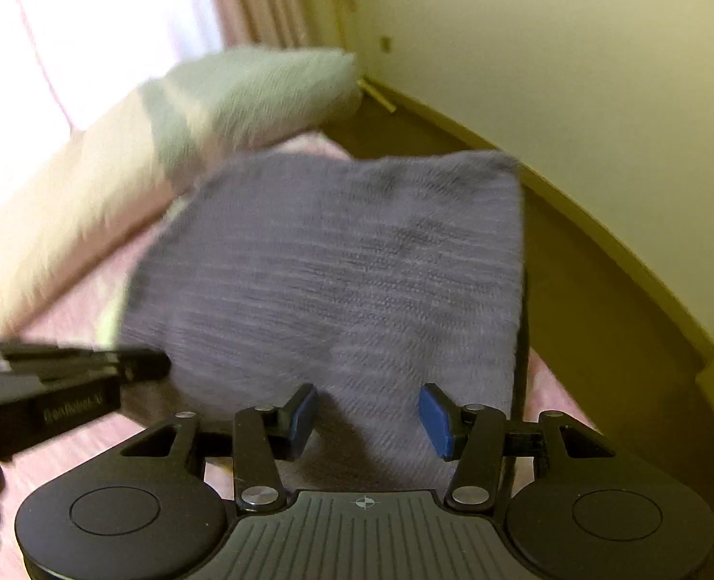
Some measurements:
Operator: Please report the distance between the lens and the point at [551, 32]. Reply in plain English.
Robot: The depth at the point at [551, 32] is 74.8cm.
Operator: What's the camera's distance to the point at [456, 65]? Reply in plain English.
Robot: Measured from the camera, the point at [456, 65] is 118.2cm away.
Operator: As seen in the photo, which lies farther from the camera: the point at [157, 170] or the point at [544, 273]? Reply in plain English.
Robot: When the point at [157, 170] and the point at [544, 273] are compared by camera distance, the farther is the point at [544, 273].
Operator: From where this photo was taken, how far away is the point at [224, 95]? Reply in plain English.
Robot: The point at [224, 95] sits 53.8cm from the camera.
